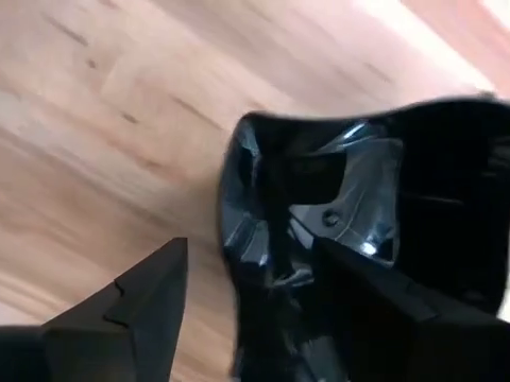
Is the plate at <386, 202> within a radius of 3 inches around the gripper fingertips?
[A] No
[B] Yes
B
